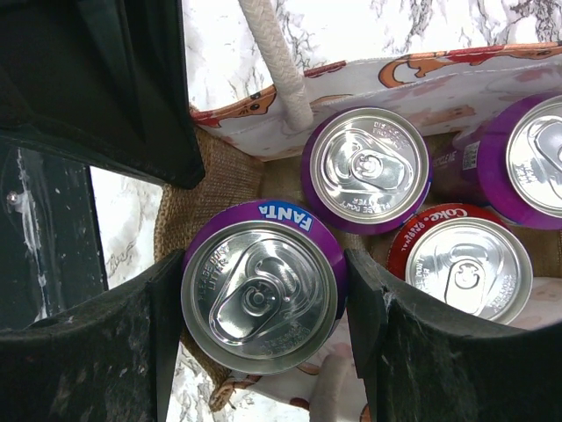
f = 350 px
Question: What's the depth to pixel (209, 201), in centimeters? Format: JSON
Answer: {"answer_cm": 17.0}

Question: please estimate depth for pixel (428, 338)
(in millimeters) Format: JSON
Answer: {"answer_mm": 66}

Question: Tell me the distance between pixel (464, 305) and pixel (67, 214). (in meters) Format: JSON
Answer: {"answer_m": 0.326}

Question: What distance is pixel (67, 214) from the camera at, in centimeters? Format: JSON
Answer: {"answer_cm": 31.6}

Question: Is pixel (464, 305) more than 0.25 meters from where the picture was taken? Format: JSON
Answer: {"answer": false}

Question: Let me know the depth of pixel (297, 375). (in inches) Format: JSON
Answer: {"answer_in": 5.7}

